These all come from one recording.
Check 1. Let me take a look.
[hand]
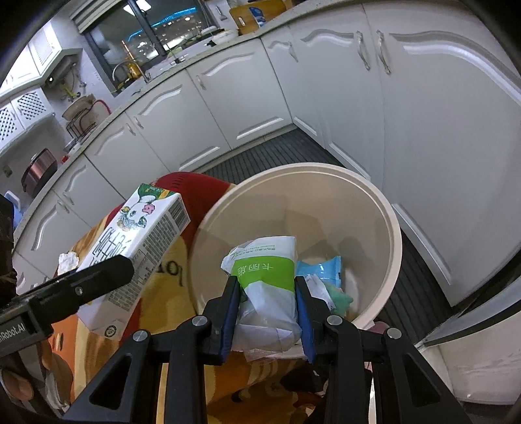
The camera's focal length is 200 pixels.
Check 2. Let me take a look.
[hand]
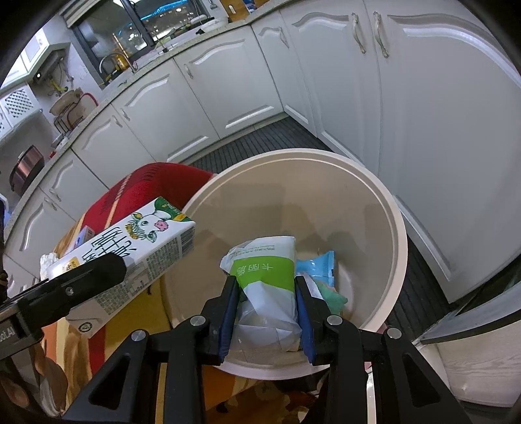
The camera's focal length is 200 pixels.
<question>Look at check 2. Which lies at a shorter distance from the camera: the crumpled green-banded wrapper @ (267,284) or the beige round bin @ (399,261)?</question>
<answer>the crumpled green-banded wrapper</answer>
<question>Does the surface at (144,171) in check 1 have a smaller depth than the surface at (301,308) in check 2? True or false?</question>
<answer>false</answer>
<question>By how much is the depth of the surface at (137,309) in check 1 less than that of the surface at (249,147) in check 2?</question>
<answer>98.9 cm</answer>
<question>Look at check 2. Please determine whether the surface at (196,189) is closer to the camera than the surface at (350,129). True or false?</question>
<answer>true</answer>
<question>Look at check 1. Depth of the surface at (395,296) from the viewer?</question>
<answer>roughly 49.6 cm</answer>
